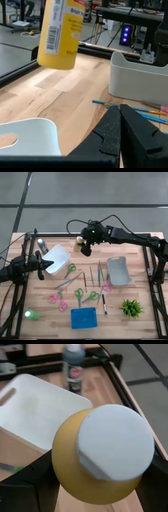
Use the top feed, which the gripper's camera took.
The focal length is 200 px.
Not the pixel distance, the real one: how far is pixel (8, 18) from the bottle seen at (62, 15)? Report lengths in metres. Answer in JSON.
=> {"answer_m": 5.055}
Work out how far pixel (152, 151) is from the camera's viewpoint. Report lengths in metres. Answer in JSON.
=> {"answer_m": 0.059}
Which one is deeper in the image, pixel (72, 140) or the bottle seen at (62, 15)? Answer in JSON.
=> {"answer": "pixel (72, 140)"}
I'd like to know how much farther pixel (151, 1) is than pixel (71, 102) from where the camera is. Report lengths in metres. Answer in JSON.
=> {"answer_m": 0.830}
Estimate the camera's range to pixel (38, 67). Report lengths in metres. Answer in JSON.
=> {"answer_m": 0.608}
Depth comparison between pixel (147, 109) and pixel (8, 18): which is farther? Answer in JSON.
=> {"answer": "pixel (8, 18)"}
